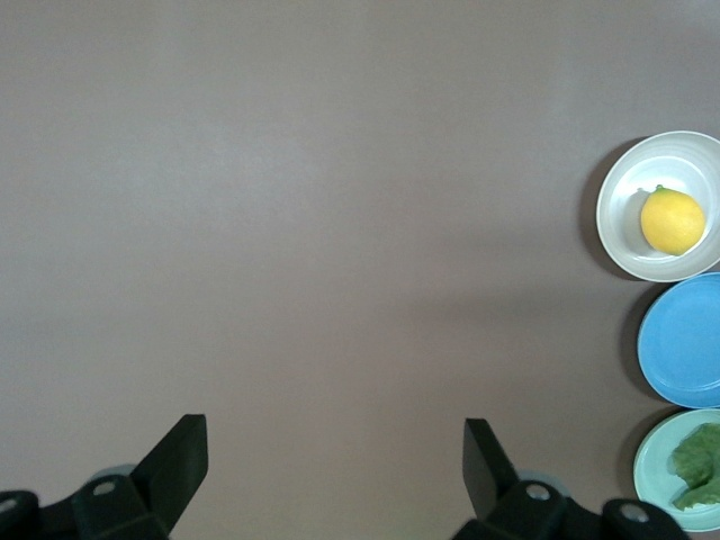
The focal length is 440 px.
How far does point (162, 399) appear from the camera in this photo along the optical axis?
64.7 cm

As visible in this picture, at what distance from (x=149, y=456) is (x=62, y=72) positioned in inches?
25.60

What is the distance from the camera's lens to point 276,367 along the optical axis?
63.7 cm

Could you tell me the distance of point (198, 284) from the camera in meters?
0.619

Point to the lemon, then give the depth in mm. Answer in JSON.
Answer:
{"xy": [672, 222], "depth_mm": 533}

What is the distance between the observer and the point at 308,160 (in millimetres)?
591

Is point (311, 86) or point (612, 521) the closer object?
point (612, 521)

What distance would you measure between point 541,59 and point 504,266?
0.907 ft

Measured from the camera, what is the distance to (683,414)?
2.056 feet

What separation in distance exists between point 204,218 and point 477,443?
1.819 feet

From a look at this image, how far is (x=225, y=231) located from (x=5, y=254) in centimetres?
31.9

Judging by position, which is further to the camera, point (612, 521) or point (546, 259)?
point (546, 259)

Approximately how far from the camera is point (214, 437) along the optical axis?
0.655 meters

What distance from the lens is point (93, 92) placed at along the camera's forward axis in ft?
1.900

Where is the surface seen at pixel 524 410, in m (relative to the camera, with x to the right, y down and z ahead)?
(0.239, 0.201, 0.644)

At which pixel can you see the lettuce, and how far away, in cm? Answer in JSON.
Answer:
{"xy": [700, 461], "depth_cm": 64.1}

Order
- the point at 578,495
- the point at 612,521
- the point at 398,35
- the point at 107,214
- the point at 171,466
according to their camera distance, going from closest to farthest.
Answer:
the point at 612,521 < the point at 171,466 < the point at 398,35 < the point at 107,214 < the point at 578,495

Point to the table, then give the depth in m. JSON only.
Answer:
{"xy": [336, 451], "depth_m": 0.657}

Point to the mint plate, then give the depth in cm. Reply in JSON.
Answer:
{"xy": [653, 473], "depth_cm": 64.8}

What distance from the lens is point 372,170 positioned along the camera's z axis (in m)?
0.592

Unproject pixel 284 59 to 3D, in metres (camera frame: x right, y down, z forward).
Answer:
(-0.104, -0.284, 0.570)
